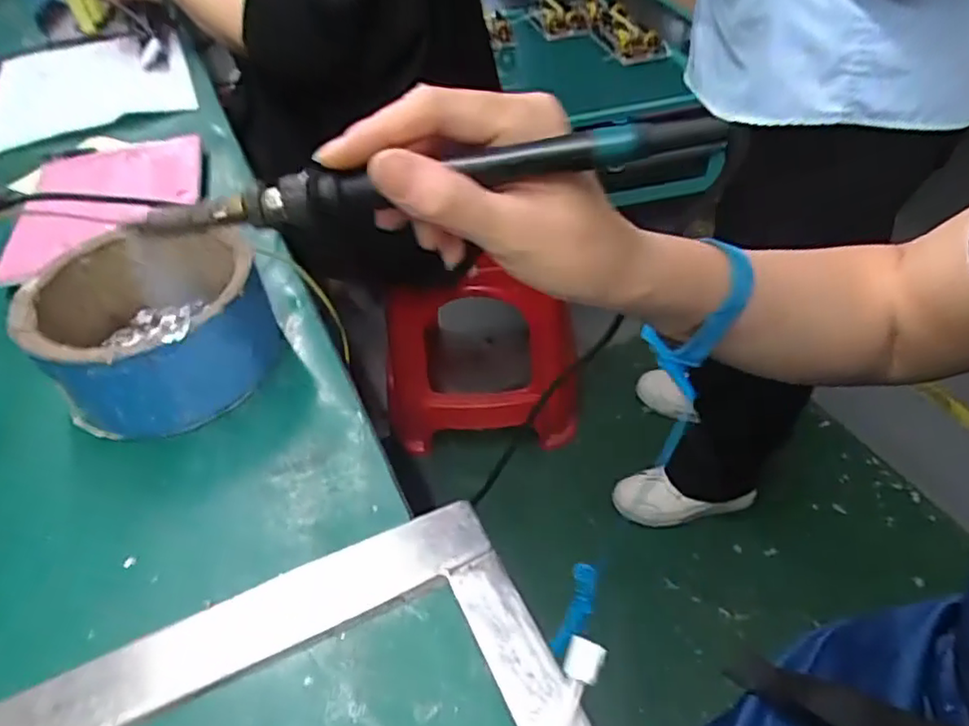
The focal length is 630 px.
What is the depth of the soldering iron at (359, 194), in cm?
23.8
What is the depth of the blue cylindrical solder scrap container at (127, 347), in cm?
35.7
